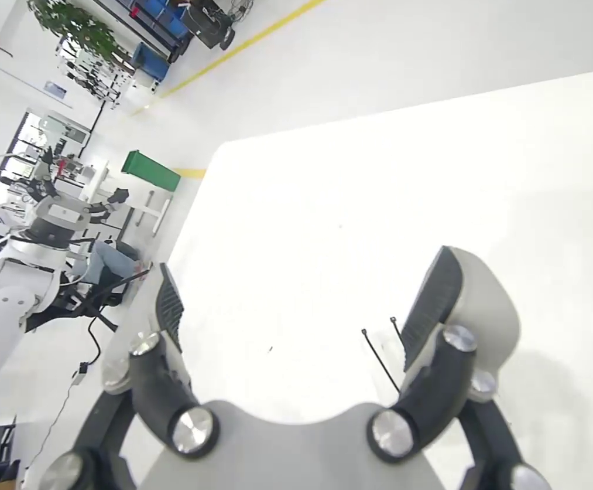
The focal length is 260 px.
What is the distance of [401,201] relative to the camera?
327 mm

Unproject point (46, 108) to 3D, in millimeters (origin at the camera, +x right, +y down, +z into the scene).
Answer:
(-4773, -2607, 4979)

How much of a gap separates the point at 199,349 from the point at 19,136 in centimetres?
679.1

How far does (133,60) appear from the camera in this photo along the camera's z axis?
4183 millimetres

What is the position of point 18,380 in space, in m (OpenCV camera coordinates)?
(-4.086, 1.993, 3.812)

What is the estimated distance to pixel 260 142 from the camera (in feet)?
1.997

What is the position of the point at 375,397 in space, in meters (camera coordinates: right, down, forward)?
(0.083, 0.160, 0.274)

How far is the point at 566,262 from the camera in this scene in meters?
0.214

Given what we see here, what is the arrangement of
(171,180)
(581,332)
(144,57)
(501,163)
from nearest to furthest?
(581,332) → (501,163) → (171,180) → (144,57)

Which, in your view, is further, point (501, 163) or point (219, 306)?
point (219, 306)

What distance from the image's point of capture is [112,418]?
7.2 centimetres

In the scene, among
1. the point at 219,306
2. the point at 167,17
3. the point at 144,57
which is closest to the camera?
the point at 219,306

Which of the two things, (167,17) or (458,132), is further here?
(167,17)

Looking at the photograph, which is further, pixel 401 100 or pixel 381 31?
pixel 381 31

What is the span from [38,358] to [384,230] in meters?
5.224

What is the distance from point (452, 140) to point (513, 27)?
1122 millimetres

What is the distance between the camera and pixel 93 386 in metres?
2.476

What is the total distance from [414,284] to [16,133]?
7.154 metres

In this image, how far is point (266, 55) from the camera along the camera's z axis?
7.519 ft

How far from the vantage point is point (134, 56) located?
4123 millimetres

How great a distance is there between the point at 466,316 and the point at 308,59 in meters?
2.195

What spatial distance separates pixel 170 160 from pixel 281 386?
327.0 centimetres

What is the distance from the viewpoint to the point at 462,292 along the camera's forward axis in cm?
8.1
